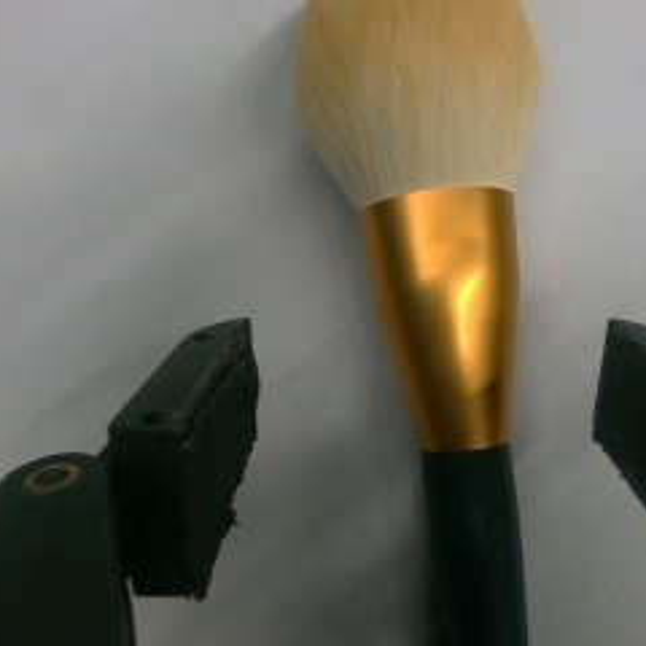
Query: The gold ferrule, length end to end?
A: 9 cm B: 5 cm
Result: B
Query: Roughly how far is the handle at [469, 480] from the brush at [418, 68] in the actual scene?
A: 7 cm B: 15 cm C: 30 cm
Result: A
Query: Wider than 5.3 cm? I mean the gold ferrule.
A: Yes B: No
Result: B
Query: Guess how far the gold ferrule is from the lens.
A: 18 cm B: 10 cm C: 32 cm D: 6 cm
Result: B
